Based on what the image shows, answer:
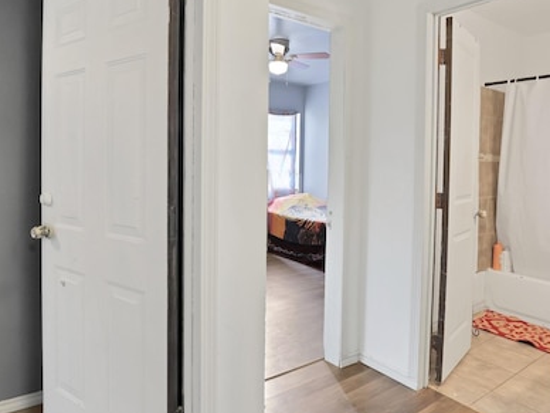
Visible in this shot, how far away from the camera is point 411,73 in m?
2.45

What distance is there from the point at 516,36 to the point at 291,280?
3.37 metres

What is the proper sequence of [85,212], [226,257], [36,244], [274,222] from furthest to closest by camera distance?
[274,222], [36,244], [85,212], [226,257]

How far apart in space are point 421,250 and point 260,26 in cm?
167

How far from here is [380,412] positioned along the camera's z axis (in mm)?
2322

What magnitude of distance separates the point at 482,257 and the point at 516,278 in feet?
1.04

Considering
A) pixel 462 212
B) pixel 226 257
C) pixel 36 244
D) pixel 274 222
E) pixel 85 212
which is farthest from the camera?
pixel 274 222

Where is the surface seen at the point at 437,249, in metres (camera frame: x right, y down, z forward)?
(0.95, 0.24, 2.55)

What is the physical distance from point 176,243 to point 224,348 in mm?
383

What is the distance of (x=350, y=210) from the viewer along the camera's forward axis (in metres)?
2.73

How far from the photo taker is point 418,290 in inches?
99.0

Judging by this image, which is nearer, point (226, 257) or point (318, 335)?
point (226, 257)

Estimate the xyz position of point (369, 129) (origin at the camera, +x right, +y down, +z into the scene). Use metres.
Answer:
(0.61, -0.51, 2.73)

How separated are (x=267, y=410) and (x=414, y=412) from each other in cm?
77

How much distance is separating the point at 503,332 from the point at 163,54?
3316 millimetres

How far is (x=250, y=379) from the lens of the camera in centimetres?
148

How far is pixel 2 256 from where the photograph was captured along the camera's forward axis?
2029mm

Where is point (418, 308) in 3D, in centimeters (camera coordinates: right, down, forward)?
(82, 58, 252)

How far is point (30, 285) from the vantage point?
2126 mm

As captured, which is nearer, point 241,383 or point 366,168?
point 241,383

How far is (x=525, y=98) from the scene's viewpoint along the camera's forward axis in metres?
3.89

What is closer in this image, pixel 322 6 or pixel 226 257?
pixel 226 257

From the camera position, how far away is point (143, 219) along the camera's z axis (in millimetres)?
1498
